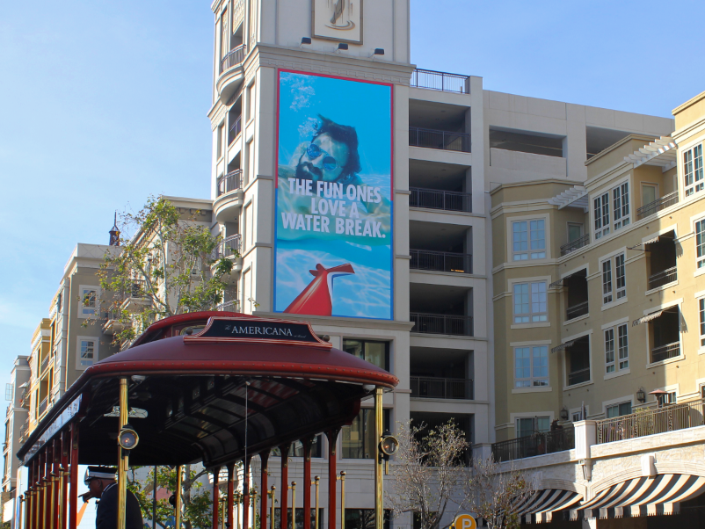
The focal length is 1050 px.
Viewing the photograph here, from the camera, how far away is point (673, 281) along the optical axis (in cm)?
3843

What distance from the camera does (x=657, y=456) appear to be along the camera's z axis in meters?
33.6

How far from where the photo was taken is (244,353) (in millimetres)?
11048

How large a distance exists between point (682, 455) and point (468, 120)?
78.3 feet

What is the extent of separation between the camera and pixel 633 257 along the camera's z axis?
40572 mm

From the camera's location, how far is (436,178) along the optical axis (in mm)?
52543

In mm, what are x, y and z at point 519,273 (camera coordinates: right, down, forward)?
(7701, 423, 47882)

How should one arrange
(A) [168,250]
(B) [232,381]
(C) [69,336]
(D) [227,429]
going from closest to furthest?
(B) [232,381], (D) [227,429], (A) [168,250], (C) [69,336]

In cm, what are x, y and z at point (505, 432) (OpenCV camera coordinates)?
(687, 758, 4681)

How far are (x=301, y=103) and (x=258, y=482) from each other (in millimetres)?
16618

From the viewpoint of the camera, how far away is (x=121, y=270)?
34.7 meters

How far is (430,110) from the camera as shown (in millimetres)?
52050

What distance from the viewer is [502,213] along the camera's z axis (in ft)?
161

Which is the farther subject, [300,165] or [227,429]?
[300,165]

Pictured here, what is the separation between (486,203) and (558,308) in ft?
22.2

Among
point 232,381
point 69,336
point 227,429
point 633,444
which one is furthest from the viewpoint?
point 69,336

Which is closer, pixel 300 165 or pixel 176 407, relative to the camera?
pixel 176 407

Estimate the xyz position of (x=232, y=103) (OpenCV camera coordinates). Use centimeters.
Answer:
(-586, -788, 5147)

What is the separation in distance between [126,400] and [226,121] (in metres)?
42.3

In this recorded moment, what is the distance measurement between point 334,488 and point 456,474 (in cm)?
3079

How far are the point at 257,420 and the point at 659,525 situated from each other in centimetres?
3235

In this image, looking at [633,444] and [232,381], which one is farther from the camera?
[633,444]

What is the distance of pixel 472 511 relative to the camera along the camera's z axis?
4273 cm
